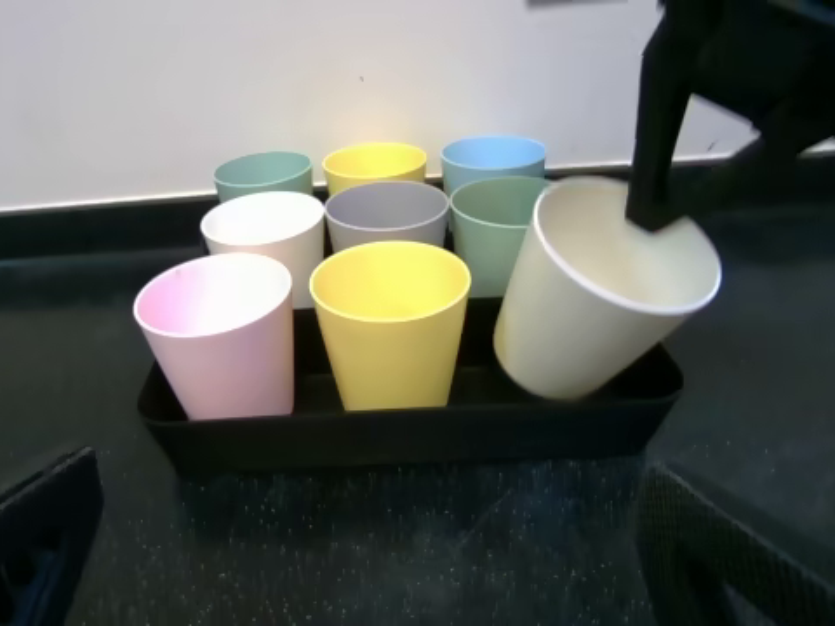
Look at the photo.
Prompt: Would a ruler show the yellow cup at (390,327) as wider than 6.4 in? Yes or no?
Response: No.

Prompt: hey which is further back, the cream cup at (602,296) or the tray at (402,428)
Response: The tray.

